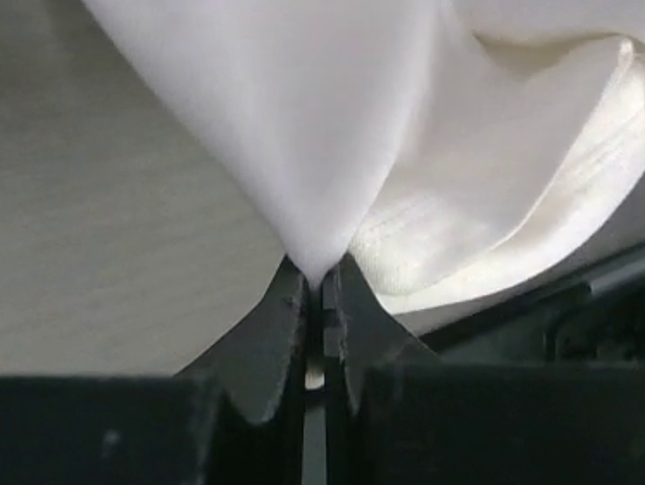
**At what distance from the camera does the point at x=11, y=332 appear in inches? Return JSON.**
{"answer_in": 10.4}

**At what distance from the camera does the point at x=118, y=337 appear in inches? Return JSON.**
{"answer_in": 11.4}

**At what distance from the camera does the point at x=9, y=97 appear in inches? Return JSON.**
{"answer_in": 9.3}

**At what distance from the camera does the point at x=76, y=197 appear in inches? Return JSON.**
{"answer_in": 10.3}

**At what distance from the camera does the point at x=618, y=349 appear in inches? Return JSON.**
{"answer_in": 17.9}

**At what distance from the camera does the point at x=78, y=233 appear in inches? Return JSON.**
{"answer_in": 10.5}

